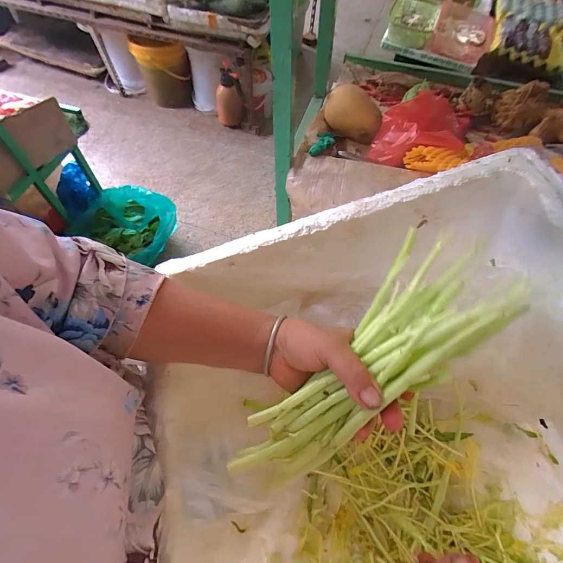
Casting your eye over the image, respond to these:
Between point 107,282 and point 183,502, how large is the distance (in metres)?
0.198

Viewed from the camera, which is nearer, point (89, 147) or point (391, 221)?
point (391, 221)

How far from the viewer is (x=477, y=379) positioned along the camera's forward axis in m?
0.386

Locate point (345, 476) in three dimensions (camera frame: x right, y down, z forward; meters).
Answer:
(0.081, 0.246, 0.415)

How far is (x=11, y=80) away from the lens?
193.3cm

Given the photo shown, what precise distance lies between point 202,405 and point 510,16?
5.794 feet

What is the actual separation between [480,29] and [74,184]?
169.1 centimetres

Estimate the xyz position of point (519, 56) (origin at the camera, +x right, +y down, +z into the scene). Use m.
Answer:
(0.860, -0.813, 1.186)

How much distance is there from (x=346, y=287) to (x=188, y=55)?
1.724 m

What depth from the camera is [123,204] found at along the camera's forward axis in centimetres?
136.5

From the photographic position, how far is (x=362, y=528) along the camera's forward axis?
1.270 feet

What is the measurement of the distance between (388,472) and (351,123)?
1.751 feet

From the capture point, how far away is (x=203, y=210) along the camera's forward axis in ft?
5.242

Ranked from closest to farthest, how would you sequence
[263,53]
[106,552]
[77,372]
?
[106,552], [77,372], [263,53]

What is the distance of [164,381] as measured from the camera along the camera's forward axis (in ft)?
1.057

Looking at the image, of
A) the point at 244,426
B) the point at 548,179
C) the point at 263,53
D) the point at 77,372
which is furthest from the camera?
the point at 263,53

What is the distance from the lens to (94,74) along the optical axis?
6.269 feet

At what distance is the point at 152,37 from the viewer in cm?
157.7

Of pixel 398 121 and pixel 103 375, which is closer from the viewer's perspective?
pixel 103 375

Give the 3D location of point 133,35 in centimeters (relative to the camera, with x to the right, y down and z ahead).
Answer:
(-71.2, -118.4, 158.3)

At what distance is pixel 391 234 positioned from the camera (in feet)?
1.197

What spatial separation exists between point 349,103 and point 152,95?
1.794 metres

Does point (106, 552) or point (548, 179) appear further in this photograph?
point (548, 179)
